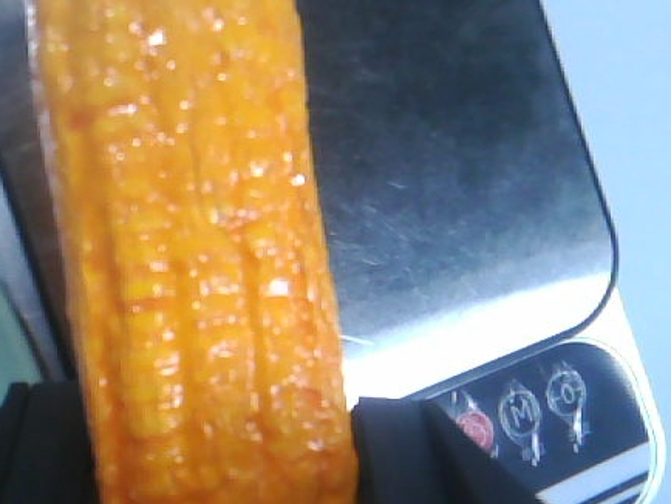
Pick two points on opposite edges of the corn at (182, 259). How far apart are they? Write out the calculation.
Actual size ≈ 3.4 cm
Edge pixels: (65, 275), (323, 241)
Size in pixels = √((323 - 65)² + (275 - 241)²) = 260 px
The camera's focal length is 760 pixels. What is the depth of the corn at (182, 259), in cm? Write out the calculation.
Depth = focal length × actual size / size in pixels = 760 × 3.4 / 260 = 9.9 cm
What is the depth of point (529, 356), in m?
0.197
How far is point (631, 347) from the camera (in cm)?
20.5
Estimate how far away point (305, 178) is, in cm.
10.0
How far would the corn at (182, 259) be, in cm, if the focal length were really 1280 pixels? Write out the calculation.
Depth = focal length × actual size / size in pixels = 1280 × 3.4 / 260 = 16.7 cm
